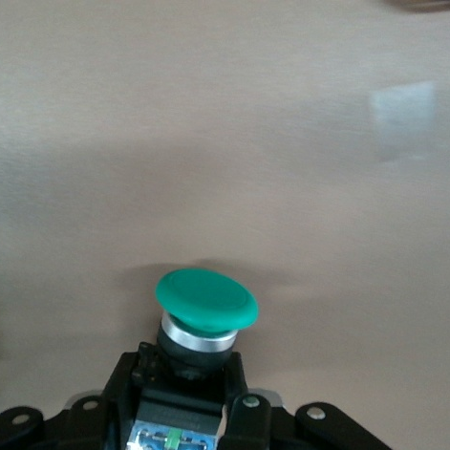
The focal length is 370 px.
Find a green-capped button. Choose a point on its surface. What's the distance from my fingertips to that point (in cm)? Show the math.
Where the fingertips would meet: pixel (181, 373), depth: about 16.4 cm
Green-capped button: pixel (206, 300), depth: about 13.6 cm
Ahead = object depth - fingertip depth = 13.6 - 16.4 = -2.8 cm
Right of the fingertips: about 1.1 cm
Down from the fingertips: about -3.8 cm
Total distance = sqrt(ahead^2 + right^2 + down^2) = sqrt((-2.8)^2 + 1.1^2 + (-3.8)^2) = 4.8 cm
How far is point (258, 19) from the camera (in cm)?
13.6
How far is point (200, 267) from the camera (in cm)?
16.1
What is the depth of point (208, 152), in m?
0.15
